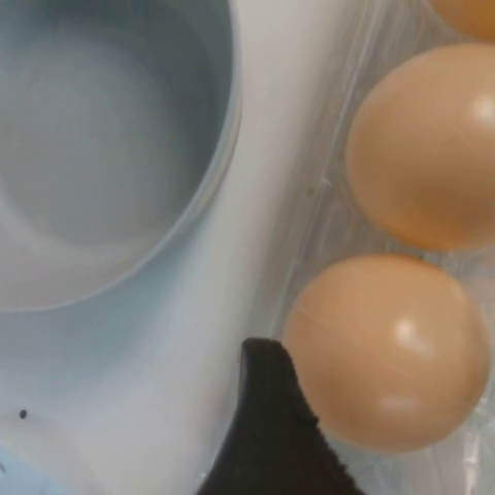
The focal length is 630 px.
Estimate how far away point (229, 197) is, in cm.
21.2
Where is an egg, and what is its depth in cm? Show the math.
Pixel: (386, 339)
Edge pixels: (355, 258), (427, 445)
Apparent span = sqrt((427 - 355)^2 + (445 - 258)^2) = 200 px
Actual span: about 4.6 cm
Distance from the camera = focal length * actual span / apparent span = 630 * 4.6 / 200 = 14.5 cm
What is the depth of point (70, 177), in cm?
23.6
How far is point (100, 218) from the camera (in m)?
0.230
